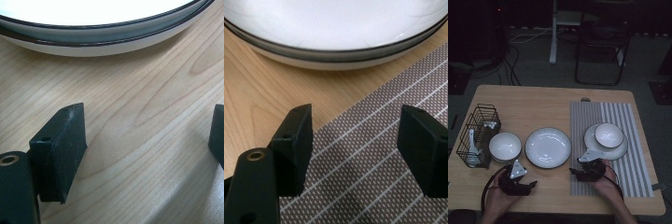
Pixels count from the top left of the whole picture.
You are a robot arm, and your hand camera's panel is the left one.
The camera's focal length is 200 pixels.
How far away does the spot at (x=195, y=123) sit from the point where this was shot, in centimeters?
11 centimeters
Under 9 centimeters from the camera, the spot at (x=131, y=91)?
nope
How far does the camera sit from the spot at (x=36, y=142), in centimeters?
6 centimeters
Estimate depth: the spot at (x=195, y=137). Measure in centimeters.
10 centimeters
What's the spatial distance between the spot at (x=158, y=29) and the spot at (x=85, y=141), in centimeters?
7 centimeters
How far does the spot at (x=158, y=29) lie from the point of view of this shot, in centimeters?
10 centimeters
